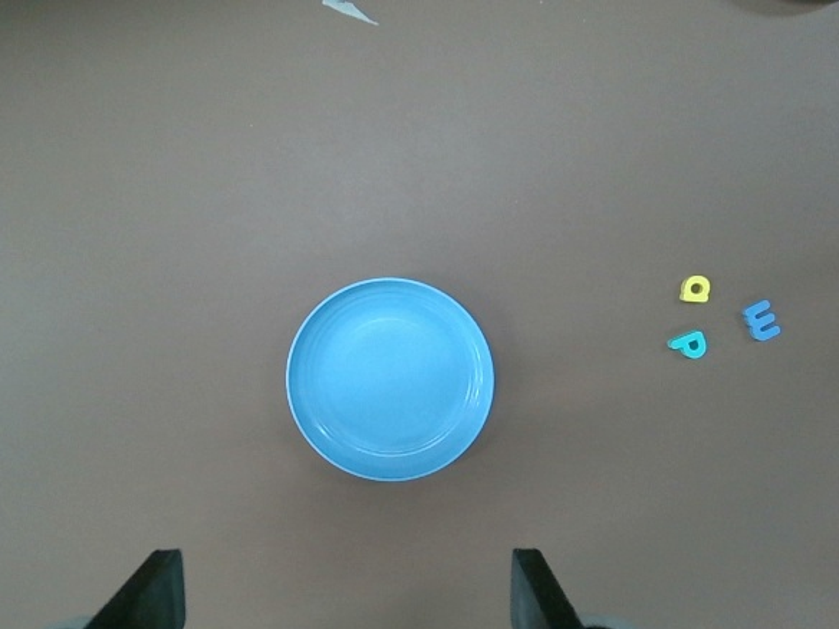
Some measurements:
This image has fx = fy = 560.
- In this picture, the blue plate near x=391, y=379 is left of the gripper or right?
A) right
B) left
- A
- Tell me whether the jaws would still fall short of the blue plate near x=391, y=379 once pushed 200mm along their axis.
A) Yes
B) No
- A
